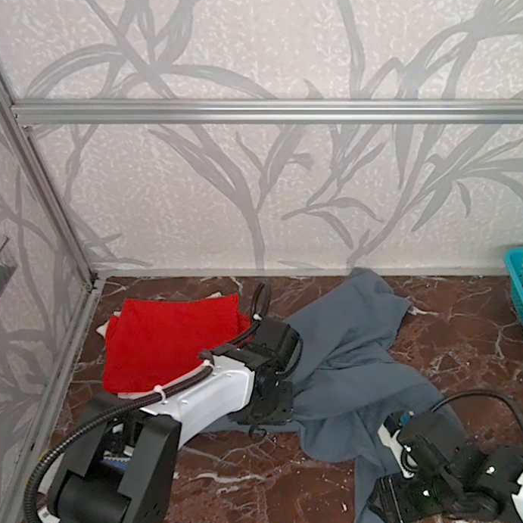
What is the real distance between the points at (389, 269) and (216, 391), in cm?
73.5
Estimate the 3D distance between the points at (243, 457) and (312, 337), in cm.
27.4
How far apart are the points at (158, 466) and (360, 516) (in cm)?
46.9
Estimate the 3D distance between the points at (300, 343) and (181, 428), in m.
0.34
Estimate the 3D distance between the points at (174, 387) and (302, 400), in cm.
44.6
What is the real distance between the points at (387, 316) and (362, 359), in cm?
11.7
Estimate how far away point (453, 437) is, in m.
0.67
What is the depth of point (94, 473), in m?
0.51
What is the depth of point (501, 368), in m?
1.08
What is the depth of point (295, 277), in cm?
124.4
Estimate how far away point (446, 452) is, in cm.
65.6
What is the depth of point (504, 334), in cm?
113.2
